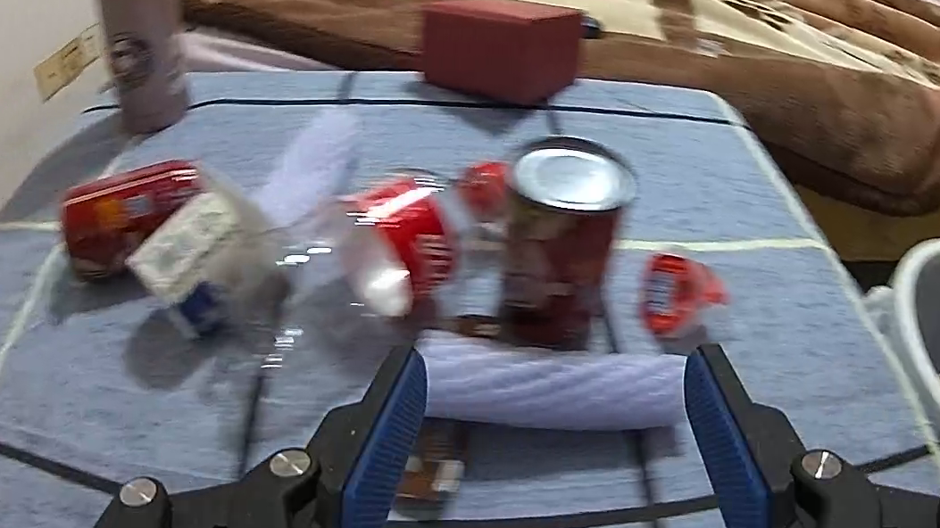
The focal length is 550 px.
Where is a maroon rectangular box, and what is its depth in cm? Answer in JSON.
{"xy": [503, 51], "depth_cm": 37.8}
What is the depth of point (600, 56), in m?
0.64
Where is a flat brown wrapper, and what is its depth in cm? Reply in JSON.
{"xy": [432, 461], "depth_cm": 18.9}
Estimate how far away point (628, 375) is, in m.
0.20
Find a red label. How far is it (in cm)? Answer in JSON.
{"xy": [420, 232], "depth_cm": 22.4}
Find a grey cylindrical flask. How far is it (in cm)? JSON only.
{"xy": [137, 2], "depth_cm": 27.5}
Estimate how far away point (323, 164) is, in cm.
28.7
